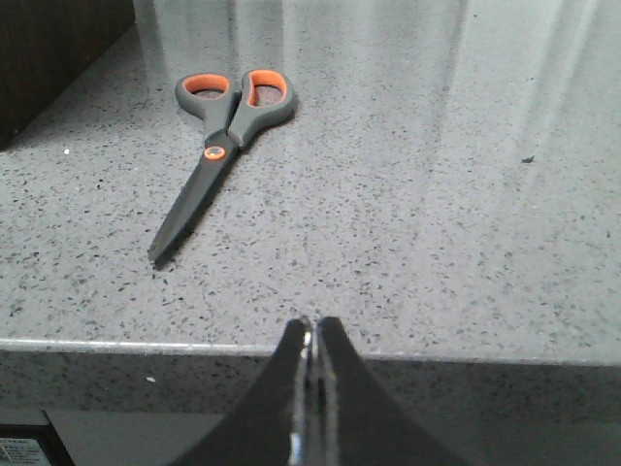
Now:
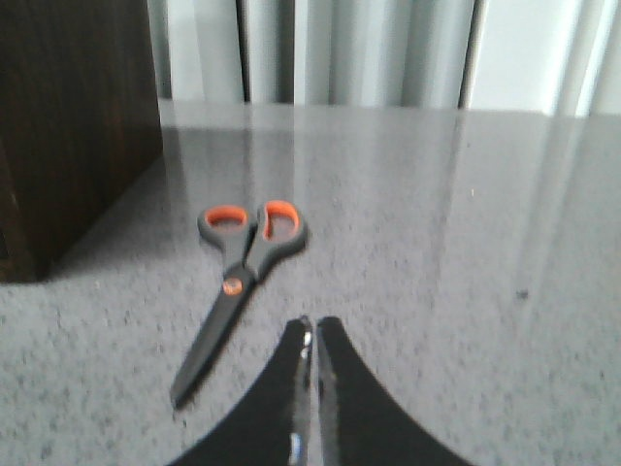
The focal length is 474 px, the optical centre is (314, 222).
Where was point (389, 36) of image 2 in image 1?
out of view
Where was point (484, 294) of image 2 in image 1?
[487, 160]
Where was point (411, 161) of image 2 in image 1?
[412, 32]
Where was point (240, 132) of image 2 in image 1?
[222, 2]
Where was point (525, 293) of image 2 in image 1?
[530, 159]
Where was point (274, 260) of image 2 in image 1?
[260, 129]
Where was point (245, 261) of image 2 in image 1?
[227, 129]
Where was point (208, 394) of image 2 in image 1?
[190, 255]
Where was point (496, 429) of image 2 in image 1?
[494, 284]
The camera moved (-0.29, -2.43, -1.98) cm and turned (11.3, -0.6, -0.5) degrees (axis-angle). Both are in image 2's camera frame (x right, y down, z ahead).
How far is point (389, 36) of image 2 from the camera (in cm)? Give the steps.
Match in image 1: out of view, so can't triangulate
Depth ≈ 68.7 cm
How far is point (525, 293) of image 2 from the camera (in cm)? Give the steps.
Match in image 1: (530, 159)
Lens distortion: small
With the camera's turn undone = (530, 159) rotated by (-11.3, 0.6, 0.5) degrees = (535, 255)
Parallax in y = 255 - 293 = -38 px
Pixels from centre = 255 - 222 = 33 px
Depth = (focal length * move down - pixels from centre * move ahead) / parallax = (474 * (-2.43) - 33 * (-1.98)) / (-38) = (-1151.82 - (-65.34)) / (-38) = -1086.48 / (-38) = 28.6 cm
